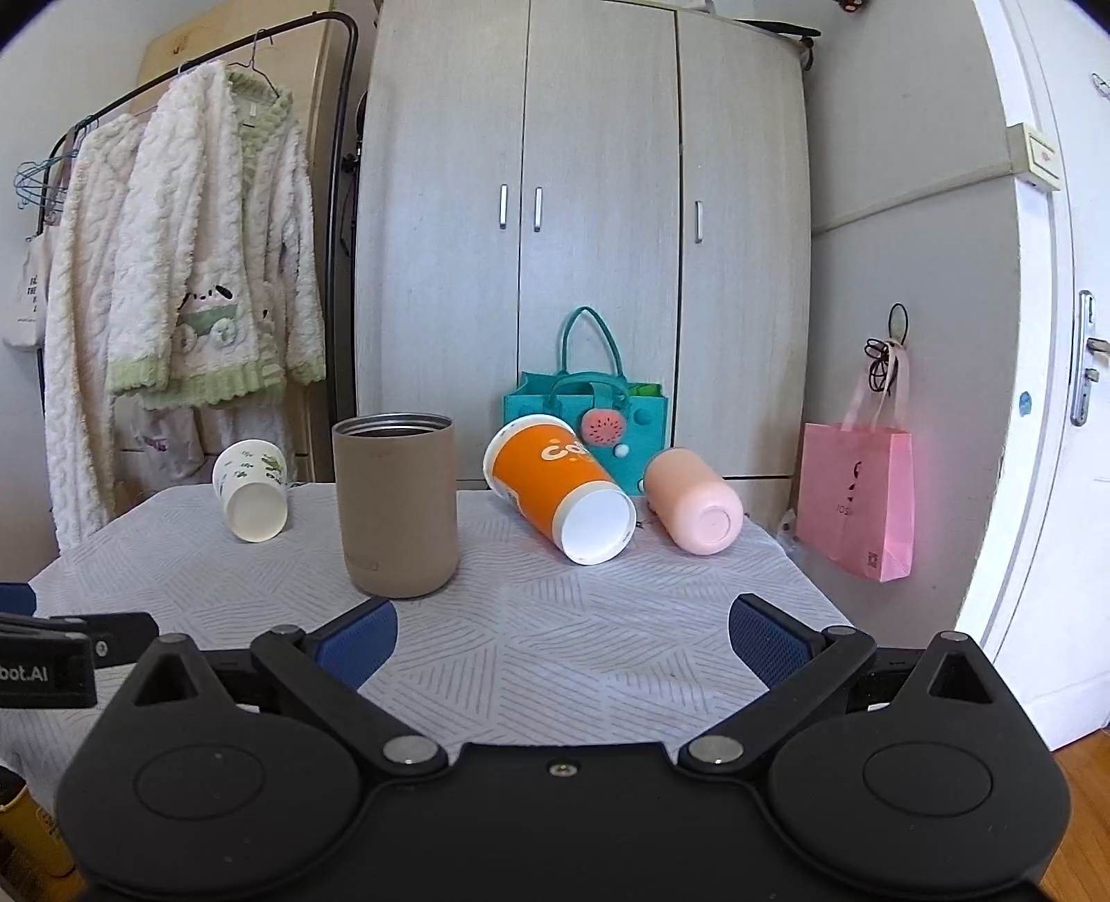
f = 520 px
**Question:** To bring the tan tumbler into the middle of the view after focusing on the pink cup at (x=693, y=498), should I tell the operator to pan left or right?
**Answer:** left

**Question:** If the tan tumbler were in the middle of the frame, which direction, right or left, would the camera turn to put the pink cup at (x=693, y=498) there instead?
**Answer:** right

